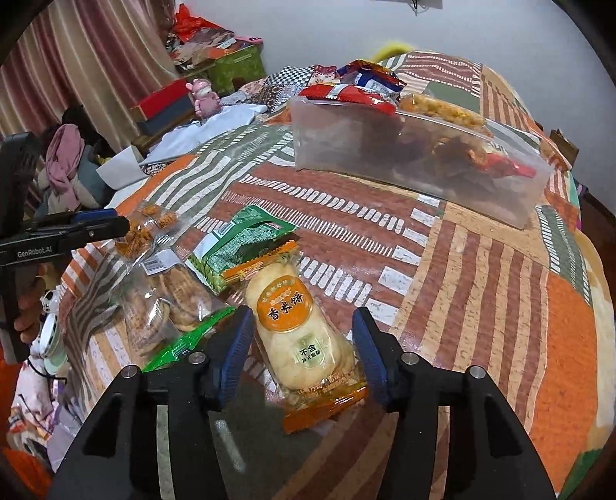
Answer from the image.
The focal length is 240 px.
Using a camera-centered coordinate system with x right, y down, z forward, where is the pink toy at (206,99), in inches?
(-16.5, -27.1, 32.5)

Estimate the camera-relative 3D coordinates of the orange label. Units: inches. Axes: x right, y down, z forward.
(-0.3, 0.9, 4.4)

